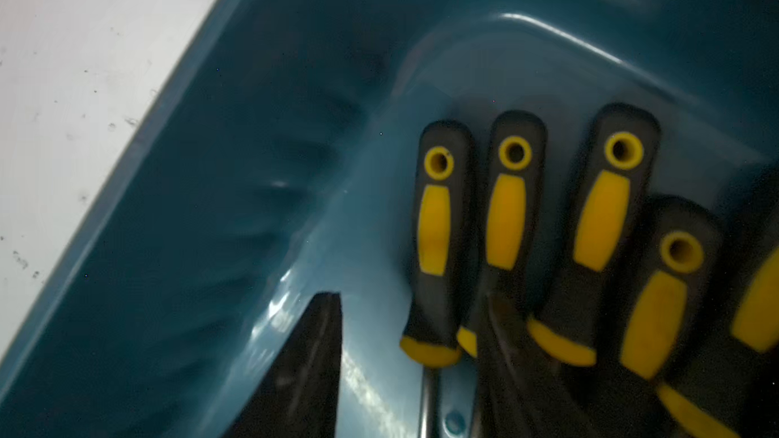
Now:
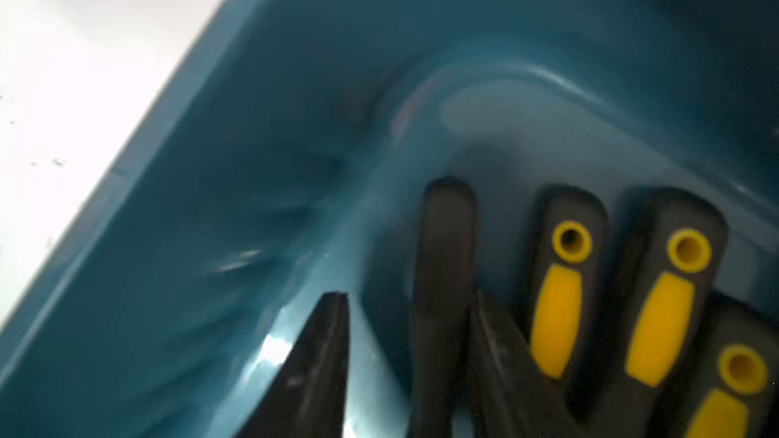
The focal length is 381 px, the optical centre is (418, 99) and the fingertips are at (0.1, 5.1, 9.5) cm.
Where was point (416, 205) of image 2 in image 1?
[420, 145]
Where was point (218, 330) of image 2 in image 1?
[254, 250]
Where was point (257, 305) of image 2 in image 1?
[286, 232]
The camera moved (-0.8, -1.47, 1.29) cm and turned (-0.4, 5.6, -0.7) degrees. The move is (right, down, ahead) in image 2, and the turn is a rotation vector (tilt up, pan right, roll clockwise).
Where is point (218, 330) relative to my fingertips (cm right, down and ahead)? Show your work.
Same point in image 1: (254, 250)
Lens distortion: small
With the camera's turn undone = (254, 250) rotated by (0.4, -5.6, 0.7) degrees = (206, 252)
Disparity in y = 252 - 330 = -78 px
Pixels from centre = 252 - 99 = 153 px
Depth = (focal length * move down - pixels from centre * move ahead) / disparity = (381 * (-1.47) - 153 * 1.29) / (-78) = (-560.07 - 197.37) / (-78) = -757.44 / (-78) = 9.7 cm
Right of the camera ~ -5.1 cm
Down from the camera ~ 5.5 cm
From the fingertips = (right, down, depth) - fingertips = (-5.1, 5.5, 9.7) - (0.1, 5.1, 9.5) = (-5.2, 0.4, 0.2) cm
Between the fingers? no
